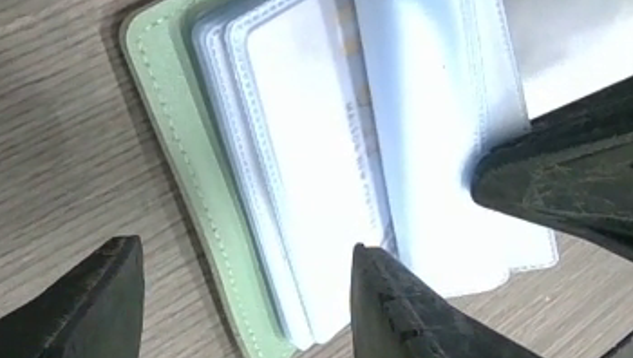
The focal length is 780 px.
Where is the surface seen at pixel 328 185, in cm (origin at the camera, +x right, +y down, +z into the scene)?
(0.2, 0.1, 18.0)

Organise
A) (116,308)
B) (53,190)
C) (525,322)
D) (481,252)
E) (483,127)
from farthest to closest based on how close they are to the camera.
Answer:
(525,322) → (481,252) → (483,127) → (53,190) → (116,308)

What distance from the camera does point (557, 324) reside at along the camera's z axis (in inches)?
11.94

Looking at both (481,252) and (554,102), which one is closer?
(481,252)

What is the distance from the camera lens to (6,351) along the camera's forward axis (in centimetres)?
8.8

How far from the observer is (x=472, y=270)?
20.4cm

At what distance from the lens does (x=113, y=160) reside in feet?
0.518

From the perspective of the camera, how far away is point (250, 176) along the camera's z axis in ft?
0.548

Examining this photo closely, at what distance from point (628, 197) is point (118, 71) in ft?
0.366

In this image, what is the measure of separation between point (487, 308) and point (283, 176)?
0.125 metres

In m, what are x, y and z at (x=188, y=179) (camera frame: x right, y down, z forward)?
(-0.027, 0.000, 0.163)

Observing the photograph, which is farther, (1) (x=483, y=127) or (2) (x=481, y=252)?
(2) (x=481, y=252)

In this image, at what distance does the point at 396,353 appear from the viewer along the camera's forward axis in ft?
0.323

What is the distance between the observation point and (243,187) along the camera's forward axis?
169 mm

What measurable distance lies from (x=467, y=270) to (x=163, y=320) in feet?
0.256

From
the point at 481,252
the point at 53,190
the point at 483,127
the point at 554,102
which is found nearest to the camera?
the point at 53,190

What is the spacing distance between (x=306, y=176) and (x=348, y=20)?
3.5 centimetres

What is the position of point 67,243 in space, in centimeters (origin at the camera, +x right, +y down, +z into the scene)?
(-5.2, 1.3, 15.9)

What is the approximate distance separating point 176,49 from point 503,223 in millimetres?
93

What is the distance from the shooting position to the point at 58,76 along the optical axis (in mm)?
144

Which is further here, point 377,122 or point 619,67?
point 619,67

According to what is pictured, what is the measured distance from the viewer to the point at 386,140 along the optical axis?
0.182 metres

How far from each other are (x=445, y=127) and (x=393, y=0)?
0.034 meters
